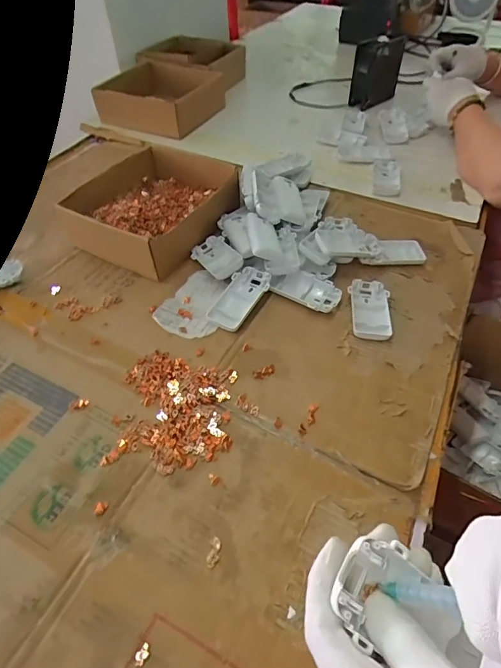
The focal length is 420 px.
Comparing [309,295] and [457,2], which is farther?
[457,2]

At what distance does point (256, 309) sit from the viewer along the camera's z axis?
0.514 m

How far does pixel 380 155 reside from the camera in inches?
29.25

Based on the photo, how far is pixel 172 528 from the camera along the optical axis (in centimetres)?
36.5

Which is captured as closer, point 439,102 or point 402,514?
point 402,514

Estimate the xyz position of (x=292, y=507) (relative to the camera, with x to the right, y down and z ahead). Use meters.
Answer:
(0.037, 0.156, 0.377)

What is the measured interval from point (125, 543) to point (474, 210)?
2.135ft

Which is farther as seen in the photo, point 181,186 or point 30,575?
point 181,186

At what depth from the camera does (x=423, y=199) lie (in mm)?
665

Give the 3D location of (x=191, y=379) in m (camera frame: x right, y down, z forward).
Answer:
(-0.064, 0.050, 0.457)

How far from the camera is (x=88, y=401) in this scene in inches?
17.40

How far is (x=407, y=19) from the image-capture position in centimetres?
113.6

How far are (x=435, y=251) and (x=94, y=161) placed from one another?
622 mm

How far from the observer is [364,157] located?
2.388 ft

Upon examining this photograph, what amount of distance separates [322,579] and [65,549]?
0.243 meters

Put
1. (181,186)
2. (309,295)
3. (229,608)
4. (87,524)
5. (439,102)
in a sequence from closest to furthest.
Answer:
1. (229,608)
2. (87,524)
3. (309,295)
4. (181,186)
5. (439,102)

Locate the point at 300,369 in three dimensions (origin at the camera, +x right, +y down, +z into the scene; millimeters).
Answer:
(56, 40, 470)

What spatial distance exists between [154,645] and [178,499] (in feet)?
0.347

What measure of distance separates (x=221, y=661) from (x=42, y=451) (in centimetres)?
24.1

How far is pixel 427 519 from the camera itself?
14.64 inches

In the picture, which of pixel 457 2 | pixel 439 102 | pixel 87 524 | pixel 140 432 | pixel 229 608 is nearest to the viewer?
pixel 229 608

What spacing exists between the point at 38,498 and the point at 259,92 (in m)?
0.966

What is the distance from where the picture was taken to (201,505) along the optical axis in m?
0.376
